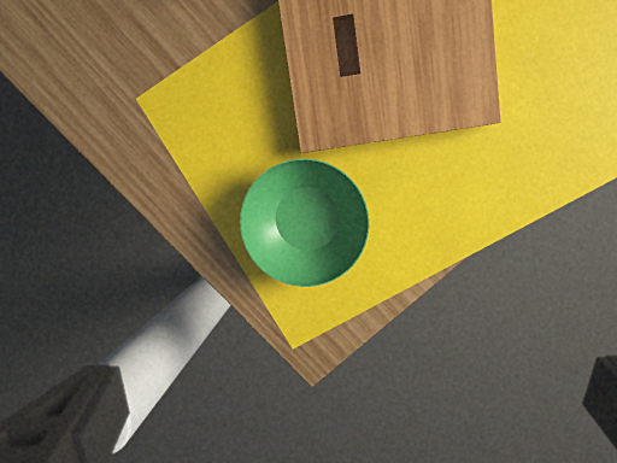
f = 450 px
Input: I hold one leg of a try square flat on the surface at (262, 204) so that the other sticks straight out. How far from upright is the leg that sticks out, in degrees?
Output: 45
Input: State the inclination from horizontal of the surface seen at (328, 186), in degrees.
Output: 40
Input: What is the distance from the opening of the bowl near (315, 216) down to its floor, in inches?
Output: 1.3
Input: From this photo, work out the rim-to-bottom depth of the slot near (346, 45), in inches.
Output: 0.8
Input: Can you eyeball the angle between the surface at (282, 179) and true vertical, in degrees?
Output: 44
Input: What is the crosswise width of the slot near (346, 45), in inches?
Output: 0.7
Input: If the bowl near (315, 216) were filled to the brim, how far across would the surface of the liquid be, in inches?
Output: 4.8
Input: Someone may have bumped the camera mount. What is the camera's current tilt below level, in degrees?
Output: 79
